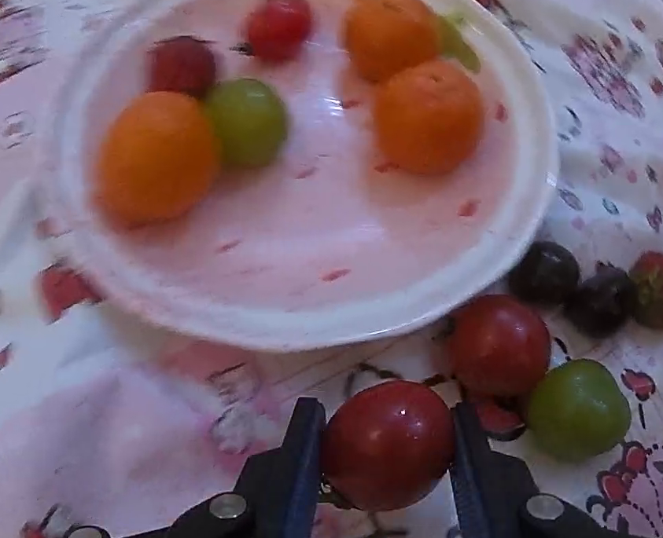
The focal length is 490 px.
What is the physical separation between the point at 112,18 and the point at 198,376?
0.527 feet

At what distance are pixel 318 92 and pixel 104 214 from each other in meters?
0.102

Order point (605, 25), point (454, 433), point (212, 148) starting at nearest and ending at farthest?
point (454, 433)
point (212, 148)
point (605, 25)

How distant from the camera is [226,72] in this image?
19.9 cm

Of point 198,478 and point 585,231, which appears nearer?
point 198,478

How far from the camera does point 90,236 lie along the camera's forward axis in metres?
0.142

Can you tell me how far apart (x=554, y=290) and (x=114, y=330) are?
0.146 m

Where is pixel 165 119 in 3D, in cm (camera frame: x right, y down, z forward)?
(-5.4, -4.8, 14.4)

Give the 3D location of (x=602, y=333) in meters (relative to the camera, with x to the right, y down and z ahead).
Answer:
(0.095, 0.022, 0.152)

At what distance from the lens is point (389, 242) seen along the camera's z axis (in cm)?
16.9

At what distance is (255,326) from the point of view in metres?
0.133

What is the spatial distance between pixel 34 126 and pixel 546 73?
231mm

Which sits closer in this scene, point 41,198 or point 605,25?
point 41,198

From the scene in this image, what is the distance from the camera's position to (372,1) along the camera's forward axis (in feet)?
0.596

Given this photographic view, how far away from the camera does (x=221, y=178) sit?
178 millimetres

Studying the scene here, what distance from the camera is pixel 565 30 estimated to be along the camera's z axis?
211 millimetres

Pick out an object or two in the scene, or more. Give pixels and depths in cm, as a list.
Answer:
- red plum (387, 445): 9.9 cm
- green fruit (580, 410): 12.3 cm

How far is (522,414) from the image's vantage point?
0.139 m
